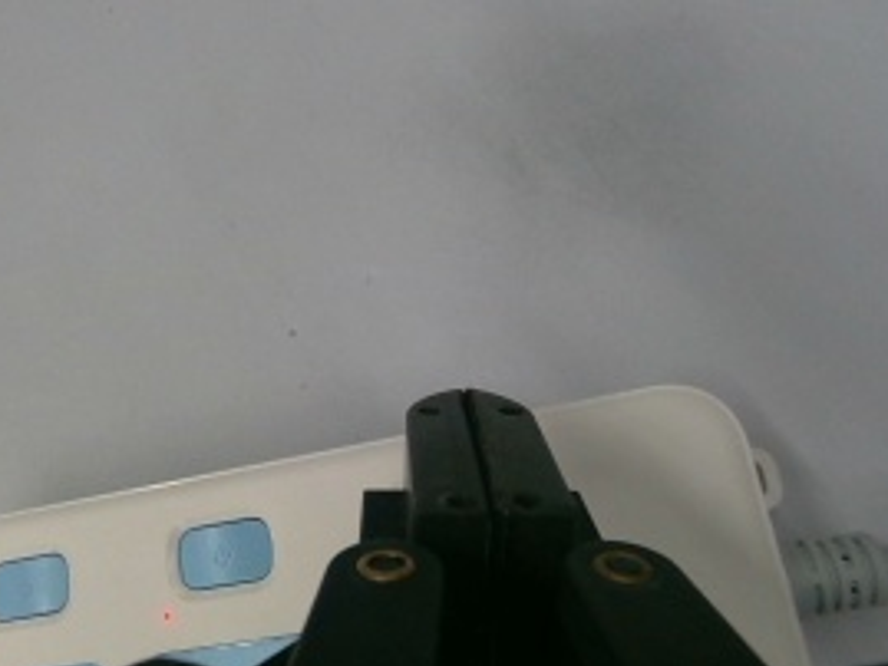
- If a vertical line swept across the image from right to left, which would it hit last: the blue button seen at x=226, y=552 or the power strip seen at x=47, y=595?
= the power strip
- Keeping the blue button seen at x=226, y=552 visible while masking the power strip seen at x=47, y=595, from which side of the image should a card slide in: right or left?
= left
